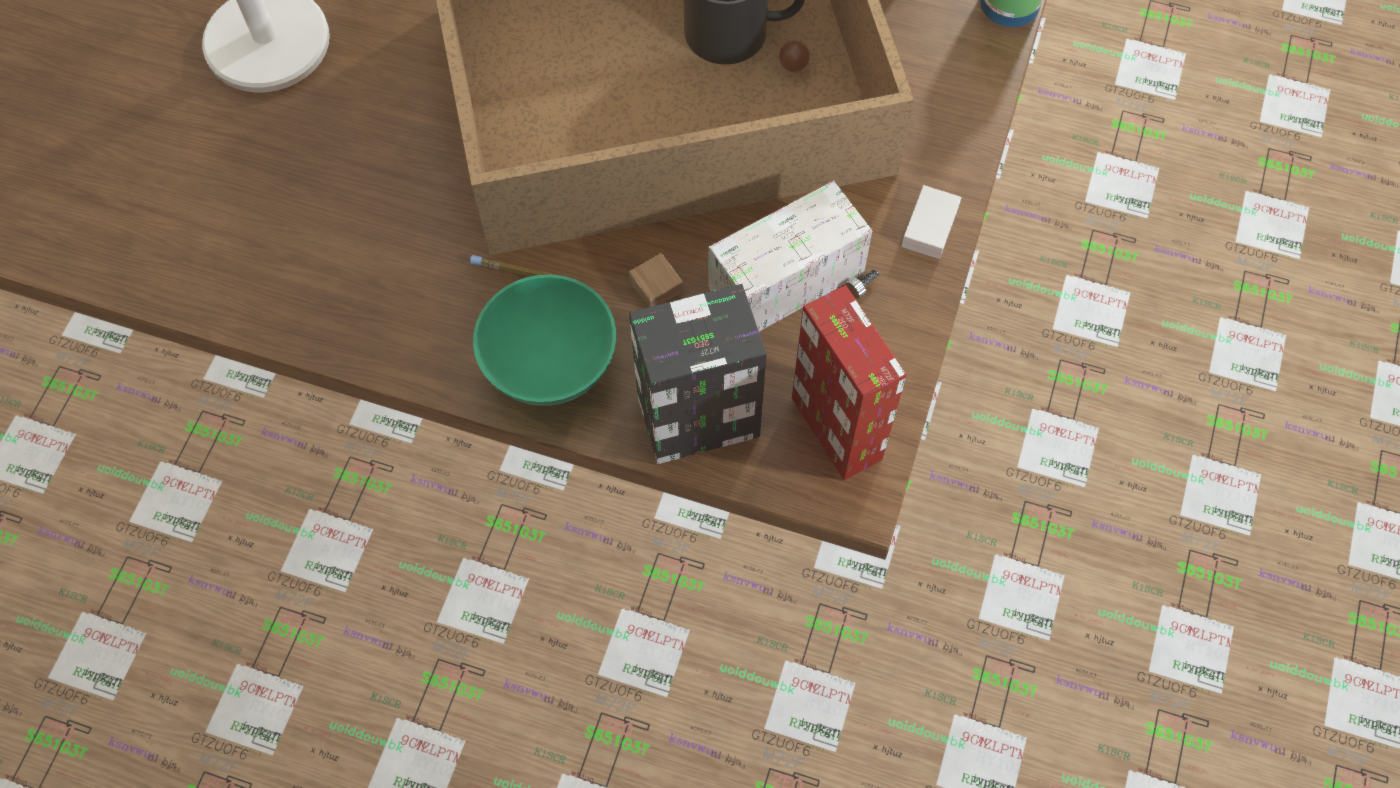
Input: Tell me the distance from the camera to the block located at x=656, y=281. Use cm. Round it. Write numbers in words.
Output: One hundred thirty-four centimetres.
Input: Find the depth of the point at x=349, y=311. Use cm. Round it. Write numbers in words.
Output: One hundred thirty-six centimetres.
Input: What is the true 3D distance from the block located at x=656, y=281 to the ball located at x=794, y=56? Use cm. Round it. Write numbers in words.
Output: Twenty-eight centimetres.
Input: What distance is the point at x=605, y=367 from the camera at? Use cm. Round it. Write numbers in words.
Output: One hundred twenty-eight centimetres.
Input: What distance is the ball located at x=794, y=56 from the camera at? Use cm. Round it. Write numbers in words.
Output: One hundred forty-four centimetres.
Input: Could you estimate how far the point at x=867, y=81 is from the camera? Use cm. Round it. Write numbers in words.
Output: One hundred forty-two centimetres.
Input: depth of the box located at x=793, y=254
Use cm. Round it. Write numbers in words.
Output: One hundred twenty-nine centimetres.
